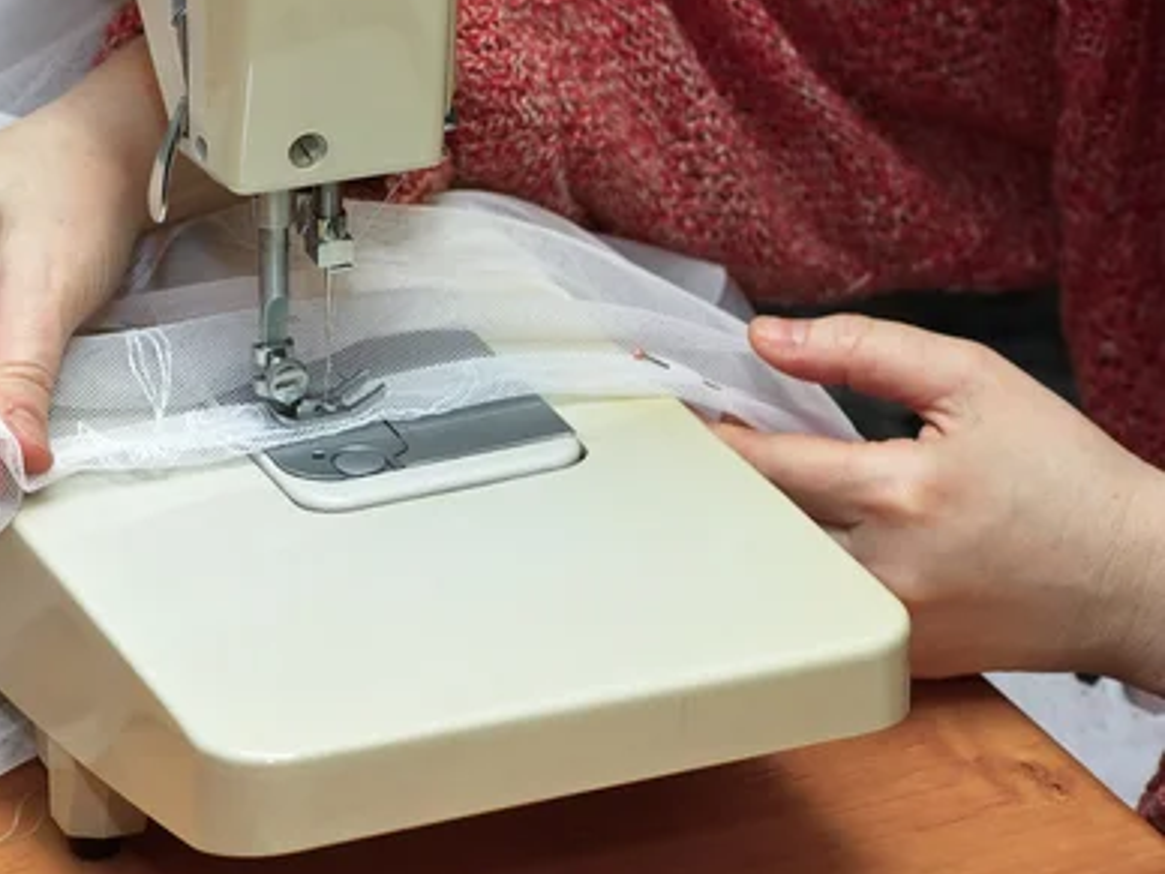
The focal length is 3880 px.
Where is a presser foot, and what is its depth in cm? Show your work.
Pixel: (304, 394)
Edges: (256, 376), (382, 397)
Size in the image = sqrt((382 - 256)**2 + (397 - 376)**2) = 128 px
Real size ~ 3.2 cm
Depth = focal length * real size / size in the image = 3880 * 3.2 / 128 = 97.0 cm
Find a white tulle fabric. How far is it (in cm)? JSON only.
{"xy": [124, 388], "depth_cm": 96.3}
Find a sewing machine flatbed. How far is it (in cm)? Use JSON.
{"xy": [418, 644], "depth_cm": 87.7}
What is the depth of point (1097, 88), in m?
1.08
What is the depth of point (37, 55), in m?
1.08
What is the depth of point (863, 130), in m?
1.09
